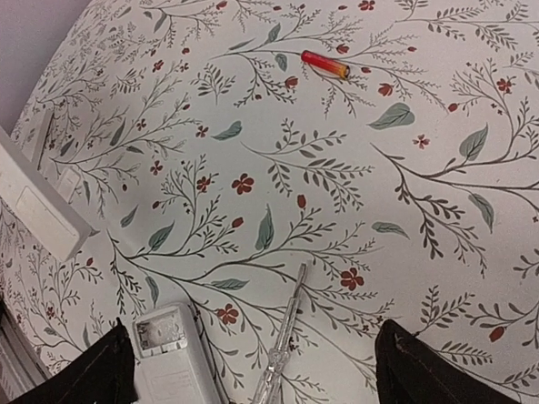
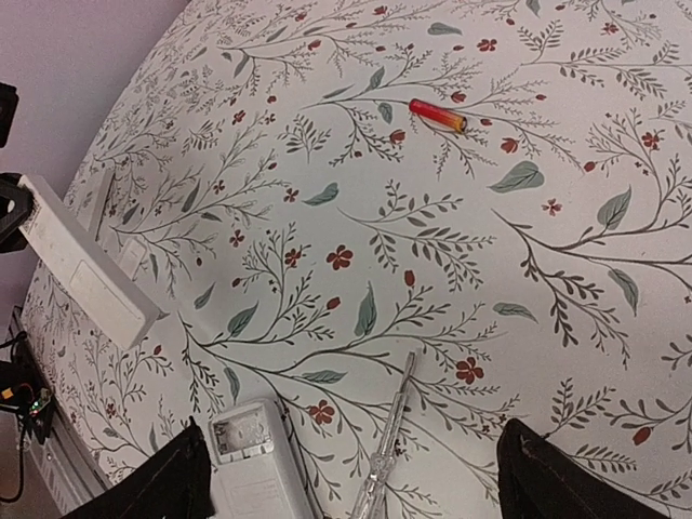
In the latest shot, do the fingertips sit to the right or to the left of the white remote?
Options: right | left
right
